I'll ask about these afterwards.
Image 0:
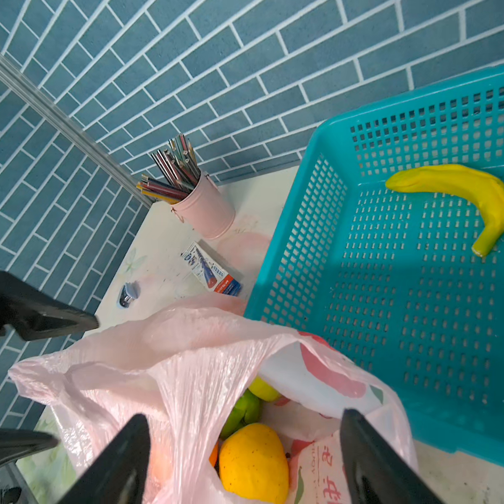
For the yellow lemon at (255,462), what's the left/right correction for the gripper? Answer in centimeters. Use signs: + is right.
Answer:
1.6
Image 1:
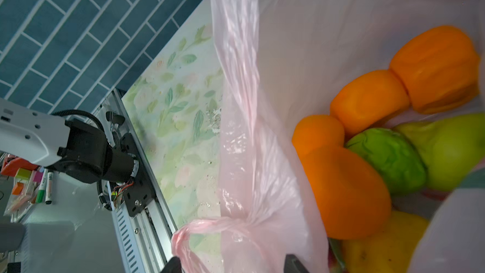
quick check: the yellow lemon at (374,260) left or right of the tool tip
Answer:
right
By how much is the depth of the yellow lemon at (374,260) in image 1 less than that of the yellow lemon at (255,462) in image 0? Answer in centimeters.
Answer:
11.9
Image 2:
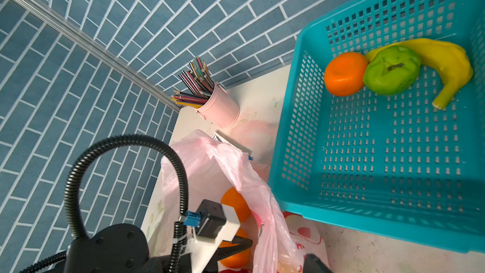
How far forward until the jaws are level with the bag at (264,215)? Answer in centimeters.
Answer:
12.7
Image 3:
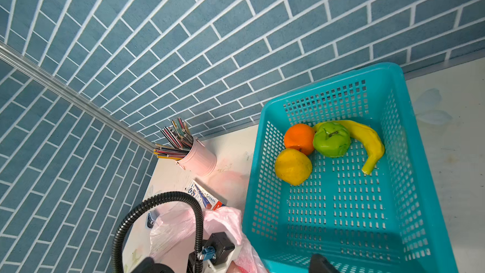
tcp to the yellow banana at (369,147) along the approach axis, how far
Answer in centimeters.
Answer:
26.8
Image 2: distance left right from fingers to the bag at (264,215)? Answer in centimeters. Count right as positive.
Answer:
4.9
